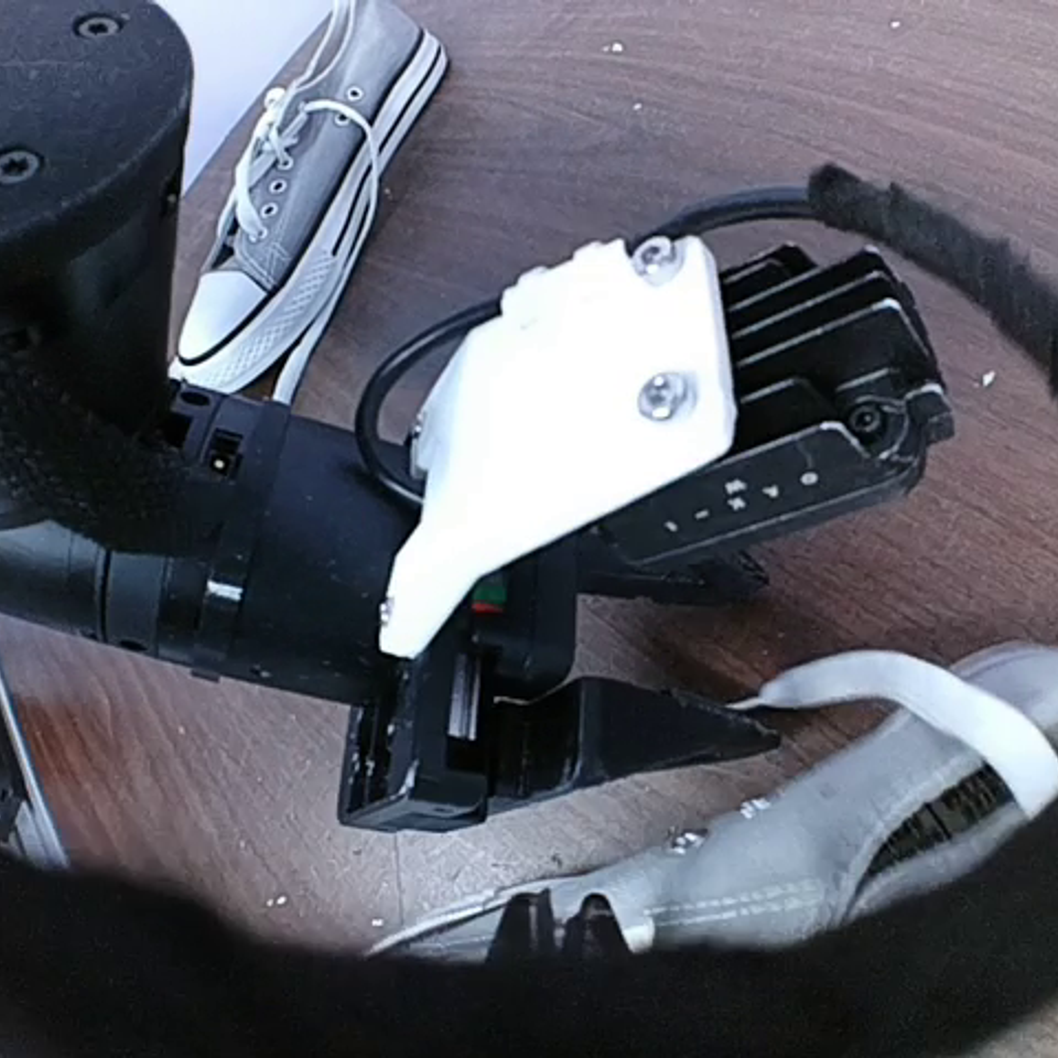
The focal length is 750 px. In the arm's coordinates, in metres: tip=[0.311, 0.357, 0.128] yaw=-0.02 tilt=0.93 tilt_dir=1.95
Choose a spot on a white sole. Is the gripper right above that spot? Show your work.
White sole: at (285, 329)
Where the gripper would land: (758, 871)
Error right in the image: about -0.189 m
Error up in the image: about 0.237 m
Image right, in the arm's axes = (cos(yaw), sin(yaw)) = (cos(-0.02), sin(-0.02)) = (1.000, -0.020)
Image up, in the arm's axes = (-sin(yaw), cos(yaw)) = (0.020, 1.000)
Move = error right * image right + error up * image up = -0.189 * (1.000, -0.020) + 0.237 * (0.020, 1.000) = (-0.184, 0.241) m
New position = tip + move = (0.311, 0.357) + (-0.184, 0.241) = (0.127, 0.598) m
Length of the move = sqrt((-0.184)^2 + 0.241^2) = 0.303 m
Lined up (within 0.02 m)? 0.303 >= 0.02, so no
